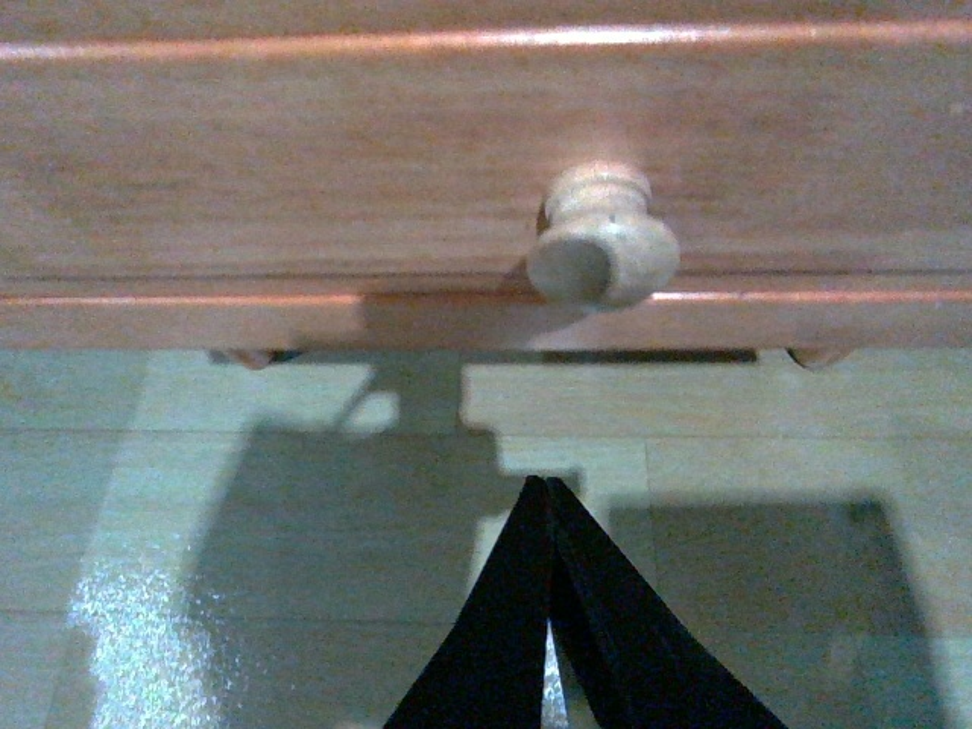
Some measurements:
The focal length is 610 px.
relative position of the round knob near (605, 254) wrt fingertips in gripper coords
Report lengths in millimetres. Spell it out.
nine millimetres to the right, thirty-nine millimetres up and twelve millimetres forward

